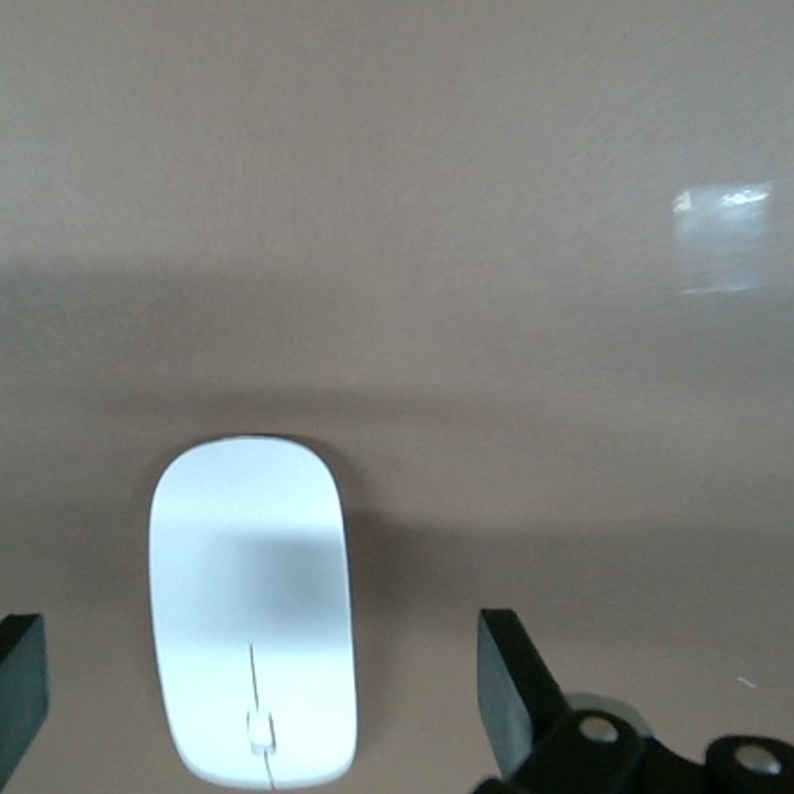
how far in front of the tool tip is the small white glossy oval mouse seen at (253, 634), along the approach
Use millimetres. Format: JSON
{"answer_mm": 64}
